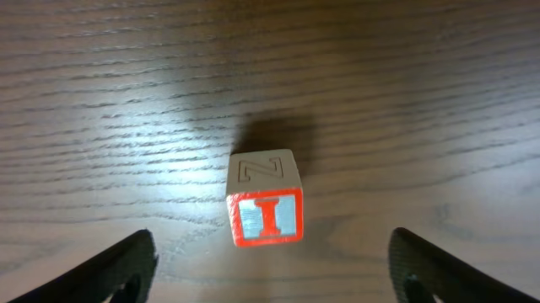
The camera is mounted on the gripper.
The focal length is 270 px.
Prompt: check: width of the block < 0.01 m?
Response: no

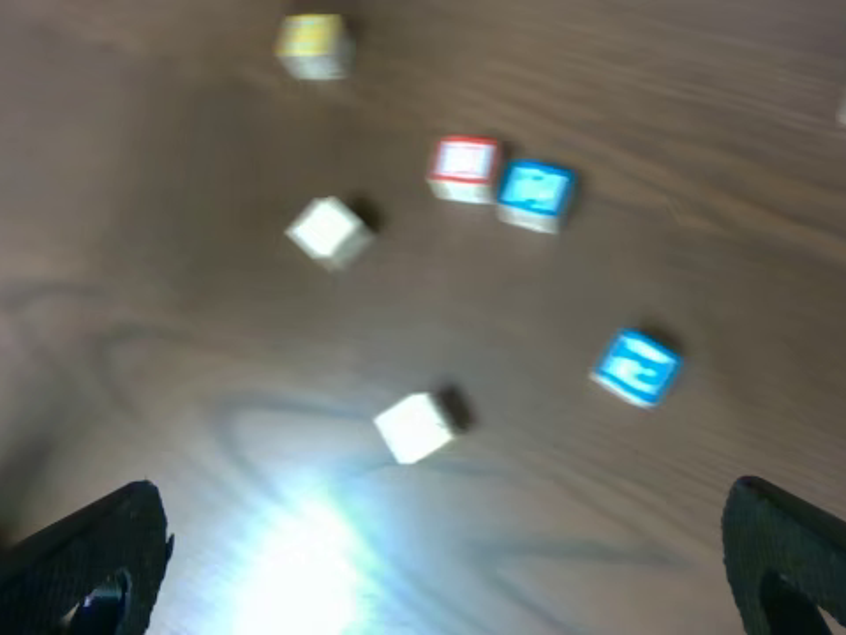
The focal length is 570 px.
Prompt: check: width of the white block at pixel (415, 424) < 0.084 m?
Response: yes

